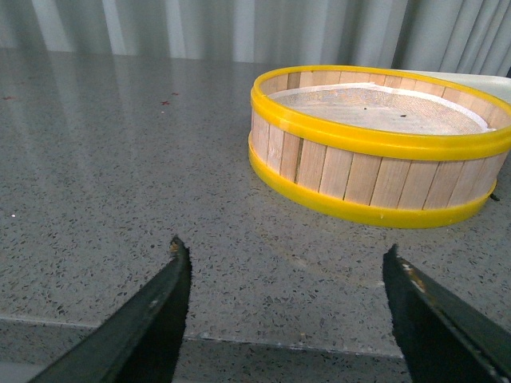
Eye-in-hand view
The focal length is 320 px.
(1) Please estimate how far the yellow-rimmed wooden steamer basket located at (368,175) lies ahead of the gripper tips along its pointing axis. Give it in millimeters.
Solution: 107 millimeters
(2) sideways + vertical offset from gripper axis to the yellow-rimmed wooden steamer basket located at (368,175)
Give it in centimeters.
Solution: right by 6.4 centimeters, then down by 2.1 centimeters
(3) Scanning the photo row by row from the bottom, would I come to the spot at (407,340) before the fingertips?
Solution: yes
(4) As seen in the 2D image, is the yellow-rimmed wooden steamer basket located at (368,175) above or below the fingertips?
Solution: above
